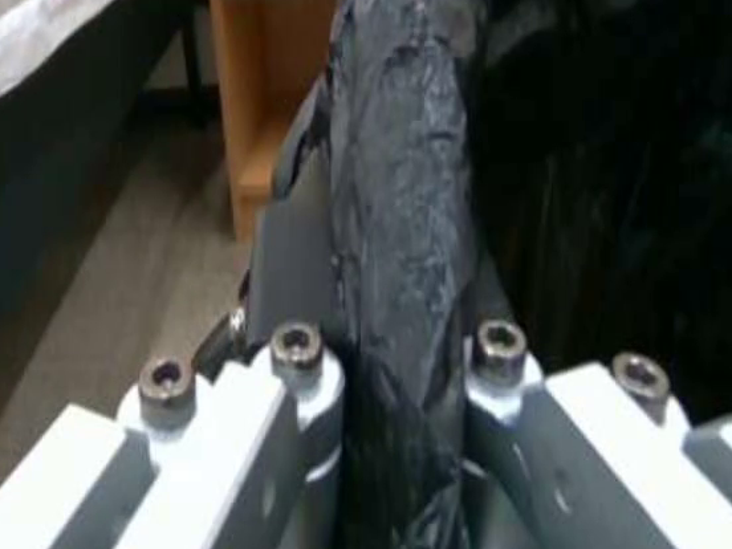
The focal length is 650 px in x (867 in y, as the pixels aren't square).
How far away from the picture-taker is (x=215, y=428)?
0.264 feet

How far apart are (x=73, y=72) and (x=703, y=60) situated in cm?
58.6

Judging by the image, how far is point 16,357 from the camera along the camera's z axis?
818 mm

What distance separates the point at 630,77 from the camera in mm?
184

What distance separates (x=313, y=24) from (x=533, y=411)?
1.105m

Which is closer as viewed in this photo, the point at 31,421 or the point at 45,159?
the point at 45,159

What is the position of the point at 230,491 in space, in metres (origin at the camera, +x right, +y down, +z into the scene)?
(-0.015, 0.018, 0.073)

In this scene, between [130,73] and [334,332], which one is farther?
[130,73]

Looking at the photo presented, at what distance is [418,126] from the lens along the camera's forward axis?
103 millimetres

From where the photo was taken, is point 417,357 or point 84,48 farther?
point 84,48

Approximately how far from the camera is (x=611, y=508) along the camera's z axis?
0.252 feet

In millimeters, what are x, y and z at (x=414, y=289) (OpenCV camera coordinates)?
(7, 1, 95)

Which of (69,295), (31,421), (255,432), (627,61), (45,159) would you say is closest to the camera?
(255,432)

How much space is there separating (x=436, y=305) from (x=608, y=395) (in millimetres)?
23

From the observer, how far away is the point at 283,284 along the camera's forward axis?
0.111 metres

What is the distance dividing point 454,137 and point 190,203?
99.0 cm

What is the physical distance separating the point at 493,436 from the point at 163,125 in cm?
125.8

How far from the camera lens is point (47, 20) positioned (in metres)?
0.449

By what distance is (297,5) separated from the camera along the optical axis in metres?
1.118

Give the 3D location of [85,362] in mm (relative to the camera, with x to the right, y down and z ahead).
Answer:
(-357, 85, 803)

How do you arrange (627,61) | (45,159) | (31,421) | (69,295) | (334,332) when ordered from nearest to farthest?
(334,332) < (627,61) < (45,159) < (31,421) < (69,295)

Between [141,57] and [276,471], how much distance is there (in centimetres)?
84.4

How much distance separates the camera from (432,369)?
0.300 ft
